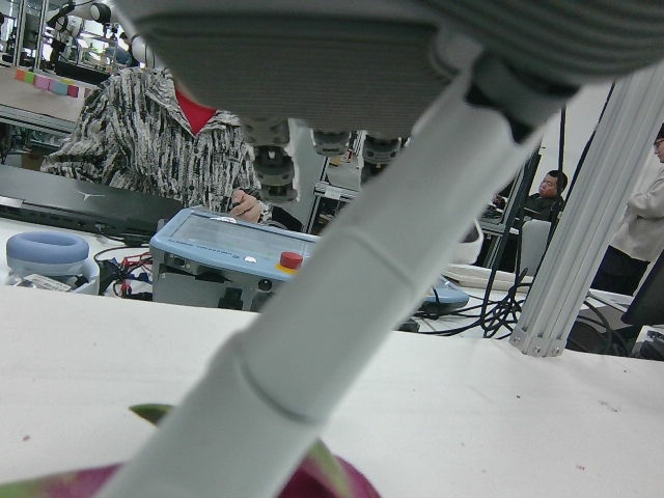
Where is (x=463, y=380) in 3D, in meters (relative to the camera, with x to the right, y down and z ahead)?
(0.129, 0.133, 0.478)

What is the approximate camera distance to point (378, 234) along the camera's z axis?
7.7 cm

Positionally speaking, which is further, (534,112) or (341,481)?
(341,481)

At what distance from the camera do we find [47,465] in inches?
9.70

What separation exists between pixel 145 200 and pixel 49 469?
81.8cm

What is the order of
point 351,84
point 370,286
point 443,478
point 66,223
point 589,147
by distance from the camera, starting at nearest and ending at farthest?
point 370,286 < point 351,84 < point 443,478 < point 589,147 < point 66,223

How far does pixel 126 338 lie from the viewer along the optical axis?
378 millimetres

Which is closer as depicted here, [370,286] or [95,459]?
[370,286]

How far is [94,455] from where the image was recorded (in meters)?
0.261

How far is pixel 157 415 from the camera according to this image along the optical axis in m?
0.304

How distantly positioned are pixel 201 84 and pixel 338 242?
0.160 ft

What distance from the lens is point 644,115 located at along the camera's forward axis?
53.6 cm

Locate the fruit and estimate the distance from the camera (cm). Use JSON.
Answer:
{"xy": [337, 482], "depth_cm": 27.9}

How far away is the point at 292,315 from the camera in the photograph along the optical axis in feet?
0.253

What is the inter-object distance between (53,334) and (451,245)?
36.4cm

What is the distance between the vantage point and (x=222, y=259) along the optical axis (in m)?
0.584

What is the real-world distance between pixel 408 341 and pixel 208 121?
3.268 feet

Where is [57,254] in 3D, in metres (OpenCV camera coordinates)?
(-0.333, 0.009, 0.576)
